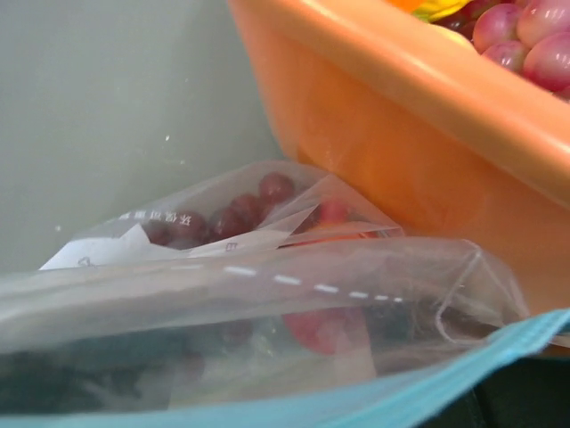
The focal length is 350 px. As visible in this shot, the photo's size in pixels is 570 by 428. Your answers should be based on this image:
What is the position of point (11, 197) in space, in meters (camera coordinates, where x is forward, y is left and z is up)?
(0.236, 0.188, 0.013)

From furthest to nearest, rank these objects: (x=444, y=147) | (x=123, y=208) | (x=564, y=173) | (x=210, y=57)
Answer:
(x=210, y=57), (x=123, y=208), (x=444, y=147), (x=564, y=173)

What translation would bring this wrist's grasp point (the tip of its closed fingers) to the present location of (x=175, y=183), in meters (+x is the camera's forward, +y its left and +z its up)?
(0.083, 0.070, 0.043)

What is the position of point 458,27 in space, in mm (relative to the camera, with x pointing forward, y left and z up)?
(156, -79, 86)

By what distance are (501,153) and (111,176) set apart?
0.771 feet

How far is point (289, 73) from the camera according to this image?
10.0 centimetres

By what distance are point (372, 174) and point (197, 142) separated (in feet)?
0.489

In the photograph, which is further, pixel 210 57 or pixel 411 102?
pixel 210 57

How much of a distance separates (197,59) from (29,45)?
0.130 meters

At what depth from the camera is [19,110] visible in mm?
250

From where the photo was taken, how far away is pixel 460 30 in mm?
155

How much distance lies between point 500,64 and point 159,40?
22.8 cm

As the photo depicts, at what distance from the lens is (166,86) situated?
0.813 ft

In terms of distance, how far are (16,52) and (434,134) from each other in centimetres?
31.6

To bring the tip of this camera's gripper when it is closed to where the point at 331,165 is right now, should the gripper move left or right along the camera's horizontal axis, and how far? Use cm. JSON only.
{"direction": "right", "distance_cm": 2.4}

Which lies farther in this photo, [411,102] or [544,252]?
[544,252]

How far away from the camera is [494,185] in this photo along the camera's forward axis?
7.8 cm

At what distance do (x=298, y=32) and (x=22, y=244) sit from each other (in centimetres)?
24.5

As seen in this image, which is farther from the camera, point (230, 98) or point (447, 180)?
point (230, 98)

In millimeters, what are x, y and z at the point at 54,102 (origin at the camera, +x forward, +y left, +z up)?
(249, 166, 82)

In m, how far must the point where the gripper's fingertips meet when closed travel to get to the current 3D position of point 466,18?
0.139

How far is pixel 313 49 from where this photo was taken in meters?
0.071

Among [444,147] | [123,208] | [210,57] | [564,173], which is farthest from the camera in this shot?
[210,57]

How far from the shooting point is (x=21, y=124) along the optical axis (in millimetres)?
247

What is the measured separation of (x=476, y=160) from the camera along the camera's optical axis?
0.075 metres

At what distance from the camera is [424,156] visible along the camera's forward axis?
89 millimetres

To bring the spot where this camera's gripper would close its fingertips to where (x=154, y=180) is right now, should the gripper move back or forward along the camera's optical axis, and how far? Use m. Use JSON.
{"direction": "forward", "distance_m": 0.085}
